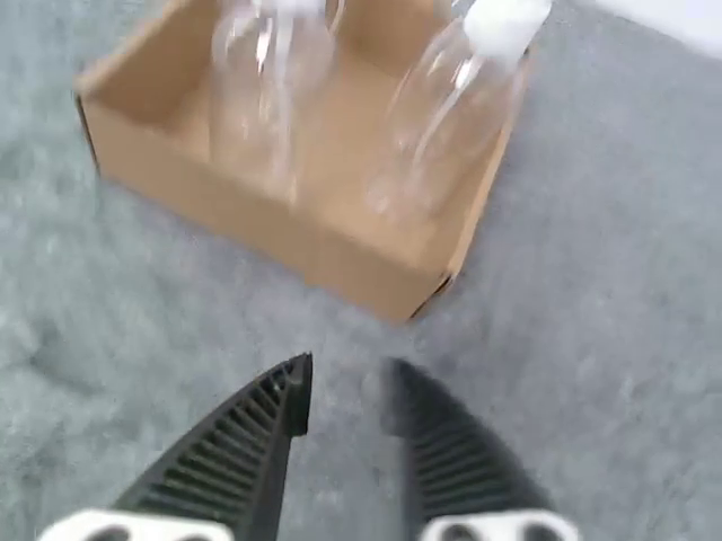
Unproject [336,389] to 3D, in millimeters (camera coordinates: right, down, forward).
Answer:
(-14, 49, 211)

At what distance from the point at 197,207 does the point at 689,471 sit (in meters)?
0.254

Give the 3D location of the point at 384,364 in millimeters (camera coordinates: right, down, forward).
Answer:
(6, 41, 221)

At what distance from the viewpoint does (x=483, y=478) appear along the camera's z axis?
8.7 centimetres

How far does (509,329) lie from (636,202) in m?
0.127

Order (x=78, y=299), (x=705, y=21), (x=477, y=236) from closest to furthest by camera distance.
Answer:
(x=78, y=299) < (x=477, y=236) < (x=705, y=21)

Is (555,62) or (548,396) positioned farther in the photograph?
(555,62)

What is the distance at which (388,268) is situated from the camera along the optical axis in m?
0.197

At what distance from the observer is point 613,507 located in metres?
0.221

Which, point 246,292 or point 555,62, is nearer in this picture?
point 246,292

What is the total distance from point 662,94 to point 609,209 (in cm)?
12.9

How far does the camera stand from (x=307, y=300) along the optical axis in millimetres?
224

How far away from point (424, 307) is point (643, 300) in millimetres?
134

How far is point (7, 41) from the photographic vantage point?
0.778ft

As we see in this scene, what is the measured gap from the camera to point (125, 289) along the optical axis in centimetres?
20.5

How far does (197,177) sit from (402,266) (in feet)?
0.282

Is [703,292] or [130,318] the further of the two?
[703,292]

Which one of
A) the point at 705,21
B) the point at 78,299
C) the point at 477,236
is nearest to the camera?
the point at 78,299

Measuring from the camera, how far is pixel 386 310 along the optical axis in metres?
0.224

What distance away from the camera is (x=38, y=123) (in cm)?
22.4

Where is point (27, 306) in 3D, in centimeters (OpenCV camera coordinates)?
(-13.0, 1.3, 19.3)

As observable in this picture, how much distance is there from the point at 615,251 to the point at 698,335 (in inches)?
2.40

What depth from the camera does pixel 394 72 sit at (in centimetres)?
29.8
